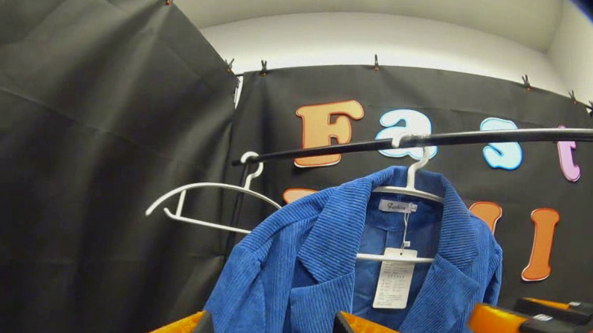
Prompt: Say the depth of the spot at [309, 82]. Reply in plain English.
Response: The camera is separated from the spot at [309, 82] by 42.6 inches.

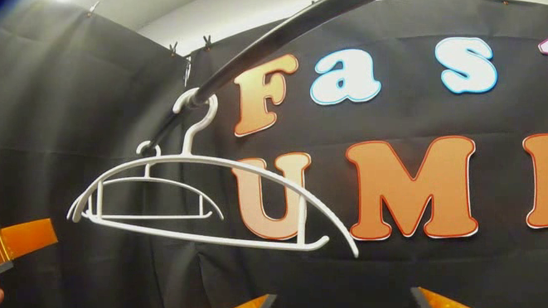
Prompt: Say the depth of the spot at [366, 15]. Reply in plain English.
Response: The camera is separated from the spot at [366, 15] by 32.2 inches.

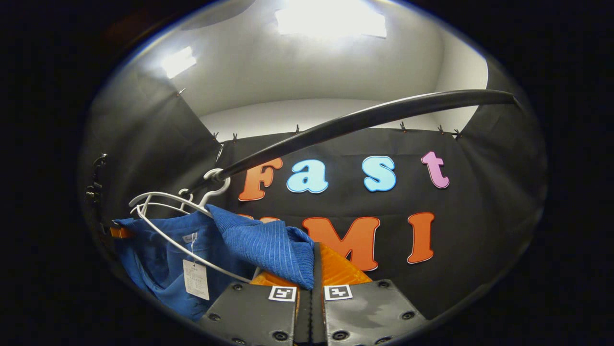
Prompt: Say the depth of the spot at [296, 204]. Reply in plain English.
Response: The camera is separated from the spot at [296, 204] by 30.4 inches.

